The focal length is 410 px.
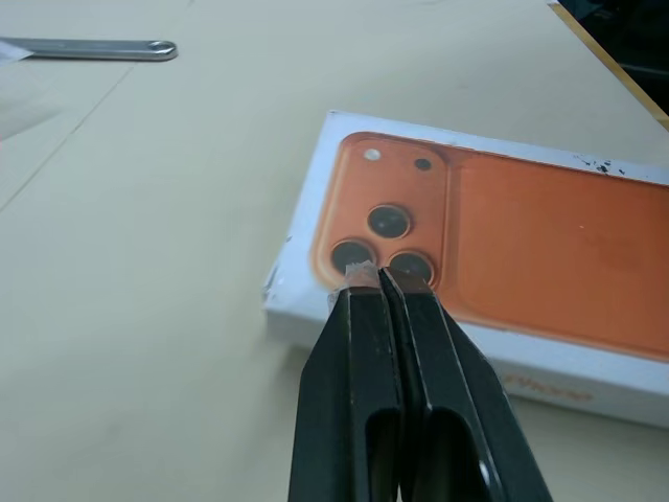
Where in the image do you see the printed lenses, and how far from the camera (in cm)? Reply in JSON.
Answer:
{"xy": [389, 235], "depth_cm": 13.9}

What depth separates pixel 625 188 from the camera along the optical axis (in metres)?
0.157

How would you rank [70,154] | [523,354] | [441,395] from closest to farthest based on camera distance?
[441,395], [523,354], [70,154]

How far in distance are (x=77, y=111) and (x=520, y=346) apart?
1.049 ft

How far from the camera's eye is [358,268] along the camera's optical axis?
9.2cm

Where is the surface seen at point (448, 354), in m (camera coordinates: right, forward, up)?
(0.018, 0.064, -0.016)

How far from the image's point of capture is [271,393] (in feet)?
0.488

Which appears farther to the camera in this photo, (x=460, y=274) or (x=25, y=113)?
(x=25, y=113)

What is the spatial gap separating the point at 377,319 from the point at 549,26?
47.2cm

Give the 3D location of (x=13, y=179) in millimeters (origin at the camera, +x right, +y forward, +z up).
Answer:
(-190, 239, 43)

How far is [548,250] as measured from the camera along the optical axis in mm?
136

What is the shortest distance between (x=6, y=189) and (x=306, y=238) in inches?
8.07

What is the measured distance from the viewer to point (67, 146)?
10.30 inches

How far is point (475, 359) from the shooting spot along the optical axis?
0.212 feet

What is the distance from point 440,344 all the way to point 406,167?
106 mm

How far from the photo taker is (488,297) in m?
0.125

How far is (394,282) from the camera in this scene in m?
0.080

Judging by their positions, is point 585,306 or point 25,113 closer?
point 585,306
